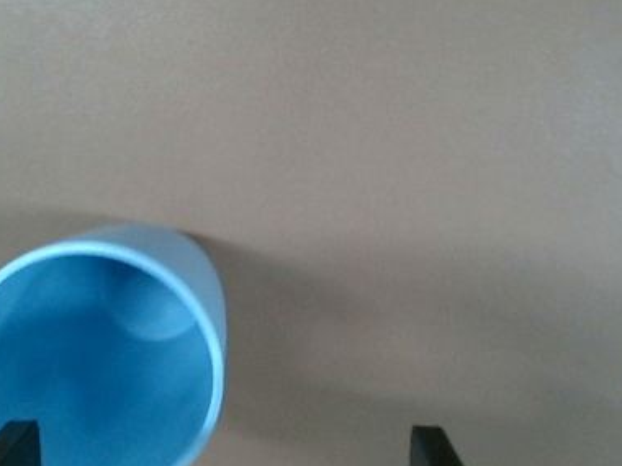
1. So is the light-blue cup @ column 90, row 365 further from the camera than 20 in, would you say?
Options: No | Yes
No
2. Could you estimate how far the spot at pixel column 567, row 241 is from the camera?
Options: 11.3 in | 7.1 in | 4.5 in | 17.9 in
11.3 in
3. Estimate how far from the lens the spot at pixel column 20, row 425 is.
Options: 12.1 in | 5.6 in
5.6 in
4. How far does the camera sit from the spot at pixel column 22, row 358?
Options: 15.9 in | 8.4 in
8.4 in
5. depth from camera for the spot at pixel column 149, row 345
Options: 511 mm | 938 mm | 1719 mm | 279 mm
279 mm
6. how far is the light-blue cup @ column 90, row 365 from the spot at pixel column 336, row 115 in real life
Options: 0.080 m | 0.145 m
0.145 m
